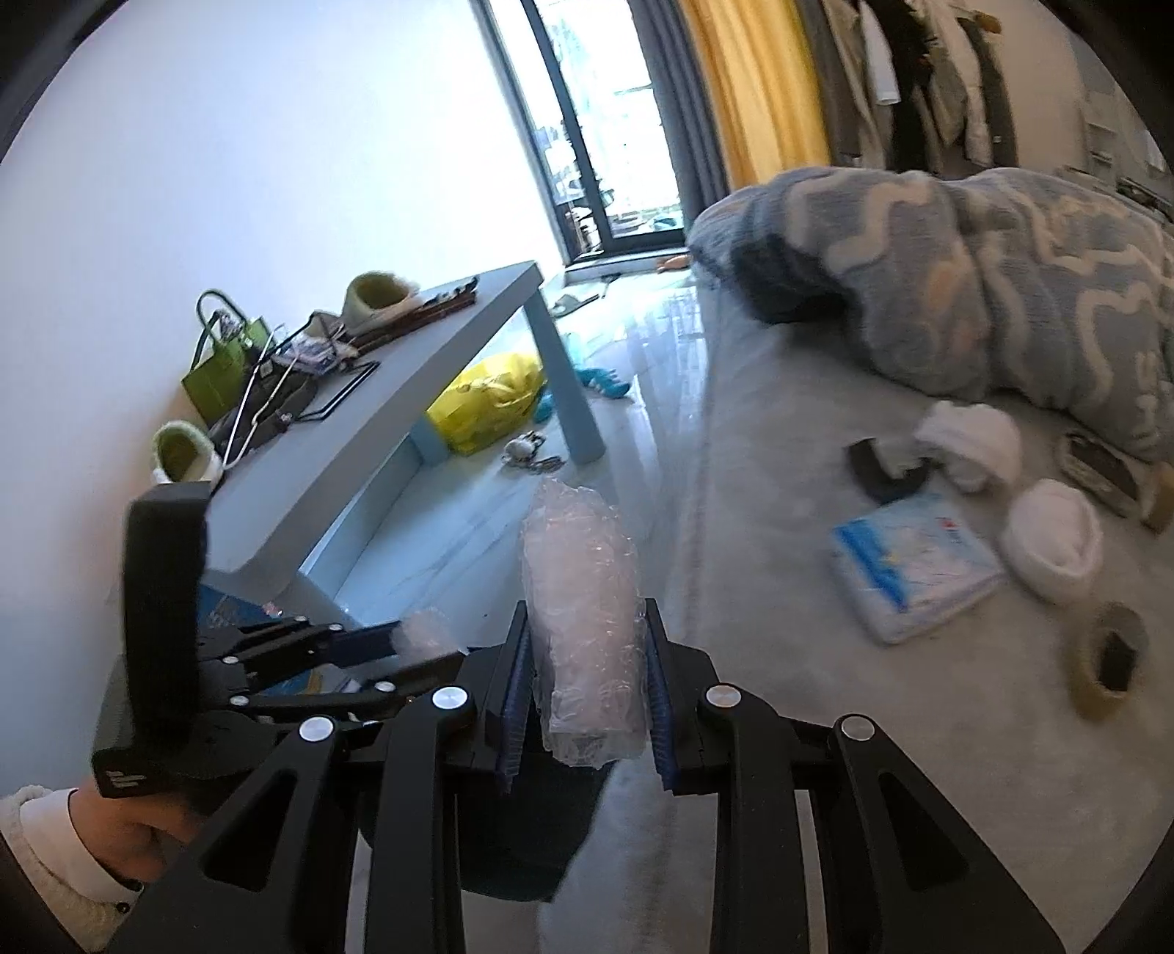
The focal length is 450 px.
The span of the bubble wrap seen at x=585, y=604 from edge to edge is 26 millimetres.
